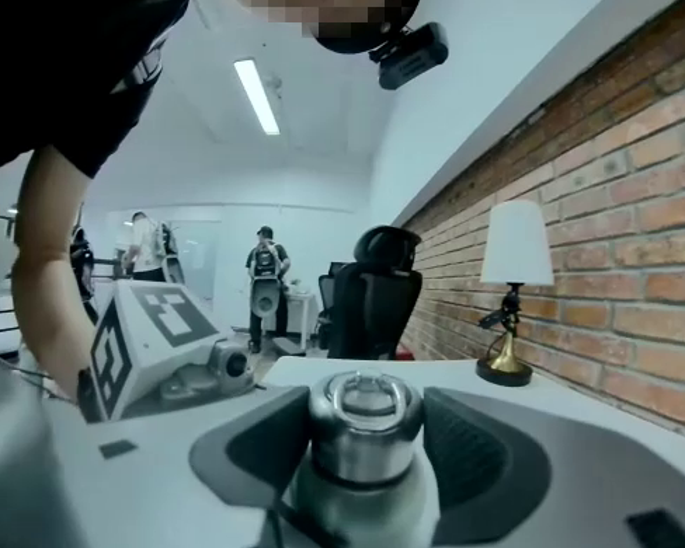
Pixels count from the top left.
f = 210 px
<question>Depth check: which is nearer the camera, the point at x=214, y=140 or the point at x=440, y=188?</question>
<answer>the point at x=440, y=188</answer>
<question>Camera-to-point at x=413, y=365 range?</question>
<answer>18.0 inches</answer>
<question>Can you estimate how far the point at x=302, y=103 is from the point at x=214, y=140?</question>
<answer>81.6 inches</answer>
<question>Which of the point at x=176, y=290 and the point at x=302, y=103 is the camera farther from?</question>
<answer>the point at x=302, y=103</answer>
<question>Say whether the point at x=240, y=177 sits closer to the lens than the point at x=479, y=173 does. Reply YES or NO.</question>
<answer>NO</answer>
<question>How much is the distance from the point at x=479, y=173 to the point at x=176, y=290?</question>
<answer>36.5 inches</answer>
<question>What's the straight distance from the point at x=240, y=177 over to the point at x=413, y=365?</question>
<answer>151.9 inches</answer>
